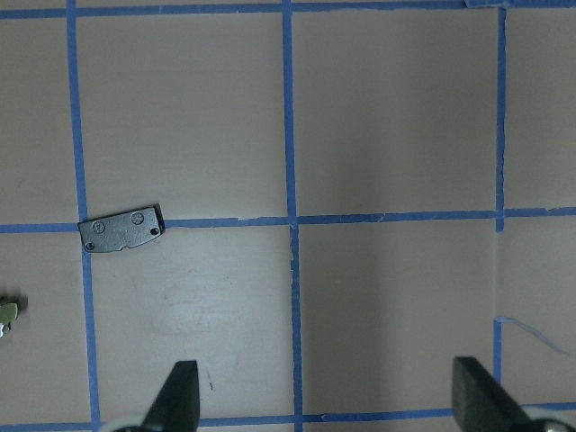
the spot at (128, 161) camera depth:
47.5 cm
est. distance the spot at (181, 133) to the spot at (204, 360):
26.6 cm
lens-to-spot at (181, 133) distance:
47.5 cm
the spot at (112, 82)–the spot at (181, 128) distance:
9.2 cm
lens-to-spot at (112, 82) distance:
46.8 cm
the spot at (131, 417) depth estimate:
49.8 cm
range the spot at (131, 417) to the spot at (128, 161):
30.3 cm
